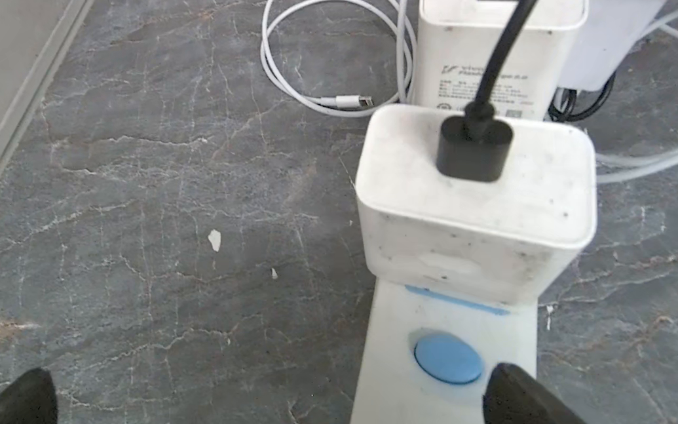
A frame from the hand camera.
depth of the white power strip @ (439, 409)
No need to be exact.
15 cm.
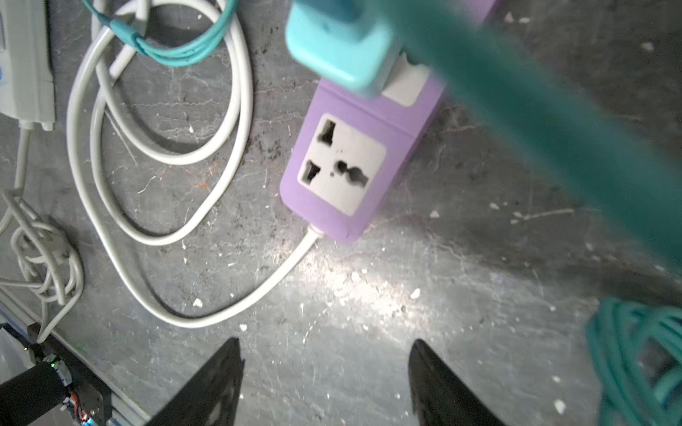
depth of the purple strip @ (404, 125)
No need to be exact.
10 cm.
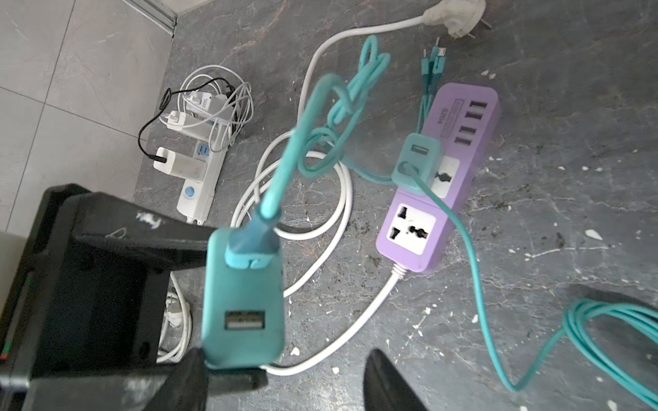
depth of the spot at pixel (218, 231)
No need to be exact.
11 cm.
